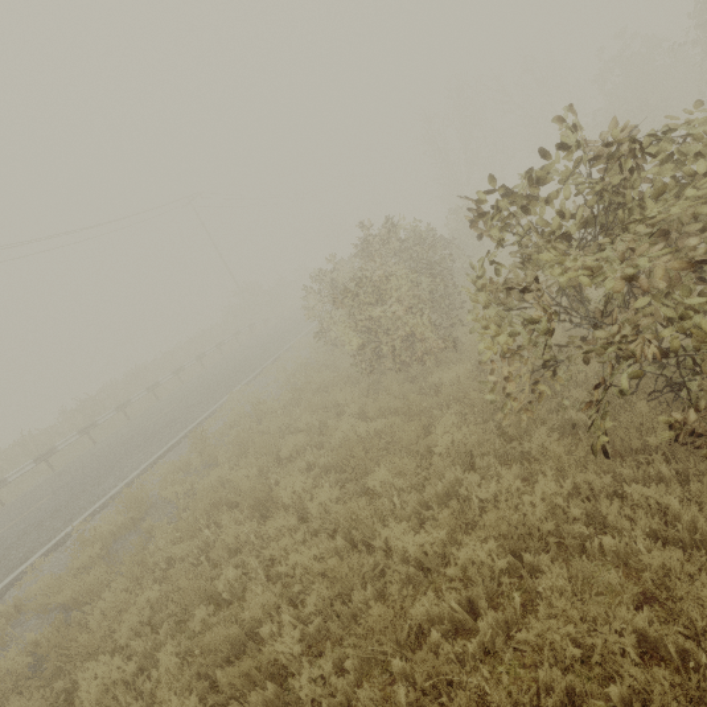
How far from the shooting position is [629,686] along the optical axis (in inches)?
117

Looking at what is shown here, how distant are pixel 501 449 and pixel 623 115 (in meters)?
29.7

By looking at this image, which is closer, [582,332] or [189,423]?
[582,332]

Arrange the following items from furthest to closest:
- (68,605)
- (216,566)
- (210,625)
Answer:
(68,605) > (216,566) > (210,625)

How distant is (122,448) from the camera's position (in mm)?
14986

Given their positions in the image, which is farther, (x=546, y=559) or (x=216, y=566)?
(x=216, y=566)

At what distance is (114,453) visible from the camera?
14763mm

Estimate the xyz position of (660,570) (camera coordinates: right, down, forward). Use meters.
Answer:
(2.56, 1.82, 3.38)

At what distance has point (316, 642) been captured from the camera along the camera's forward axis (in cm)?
452

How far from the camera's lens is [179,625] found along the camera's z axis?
5.66 m

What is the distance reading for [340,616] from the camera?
468cm

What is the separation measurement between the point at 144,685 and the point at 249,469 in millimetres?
3861

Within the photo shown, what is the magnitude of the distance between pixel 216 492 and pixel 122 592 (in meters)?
2.61

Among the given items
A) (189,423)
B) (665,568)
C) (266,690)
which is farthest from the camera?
(189,423)

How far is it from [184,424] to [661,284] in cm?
1435

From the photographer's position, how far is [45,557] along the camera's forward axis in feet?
30.9

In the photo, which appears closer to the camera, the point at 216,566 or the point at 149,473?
the point at 216,566

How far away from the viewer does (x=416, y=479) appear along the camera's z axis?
19.5 feet

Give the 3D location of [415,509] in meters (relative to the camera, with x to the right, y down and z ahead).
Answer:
(0.84, 2.11, 5.56)

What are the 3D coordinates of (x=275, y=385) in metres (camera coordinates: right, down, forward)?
(-2.78, 1.19, 15.14)

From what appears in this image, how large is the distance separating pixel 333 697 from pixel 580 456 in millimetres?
3661

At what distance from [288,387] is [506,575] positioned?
35.2 ft

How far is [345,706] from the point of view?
370cm
